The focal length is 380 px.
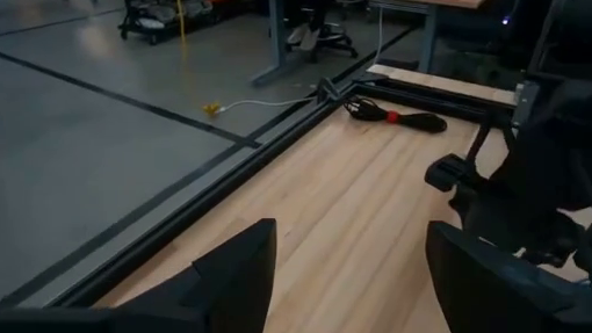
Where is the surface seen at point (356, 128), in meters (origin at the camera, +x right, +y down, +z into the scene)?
(0.111, -0.069, 0.674)

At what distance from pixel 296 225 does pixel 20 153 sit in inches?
103.40

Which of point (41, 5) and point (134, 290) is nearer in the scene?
point (134, 290)

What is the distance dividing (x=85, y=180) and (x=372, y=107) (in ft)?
6.563

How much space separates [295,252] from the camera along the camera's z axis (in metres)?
0.428

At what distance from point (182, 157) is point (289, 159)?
186.0 centimetres

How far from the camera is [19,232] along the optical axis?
1863 mm

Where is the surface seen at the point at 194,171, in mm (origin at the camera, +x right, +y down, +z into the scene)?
(-577, 28, 2204)

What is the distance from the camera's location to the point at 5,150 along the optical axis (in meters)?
2.497

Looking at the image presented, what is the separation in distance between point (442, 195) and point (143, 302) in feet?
1.636

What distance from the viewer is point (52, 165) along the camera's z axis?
2.329 metres

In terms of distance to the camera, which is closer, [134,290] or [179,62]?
[134,290]

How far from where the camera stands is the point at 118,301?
0.382m

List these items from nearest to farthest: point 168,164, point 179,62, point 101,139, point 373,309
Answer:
point 373,309, point 168,164, point 101,139, point 179,62

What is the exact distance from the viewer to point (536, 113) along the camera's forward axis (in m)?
0.248

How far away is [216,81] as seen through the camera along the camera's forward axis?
327.9 cm

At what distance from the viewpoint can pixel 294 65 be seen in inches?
139.97

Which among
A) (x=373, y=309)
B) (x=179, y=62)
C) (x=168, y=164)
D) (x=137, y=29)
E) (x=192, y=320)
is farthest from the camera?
(x=137, y=29)

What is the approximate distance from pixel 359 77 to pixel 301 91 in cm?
229.3

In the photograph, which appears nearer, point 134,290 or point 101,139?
point 134,290

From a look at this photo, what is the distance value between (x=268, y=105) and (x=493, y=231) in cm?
266.1

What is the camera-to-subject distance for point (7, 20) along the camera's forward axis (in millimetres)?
4809

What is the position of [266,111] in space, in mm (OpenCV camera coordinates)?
(-211, -398, 2791)
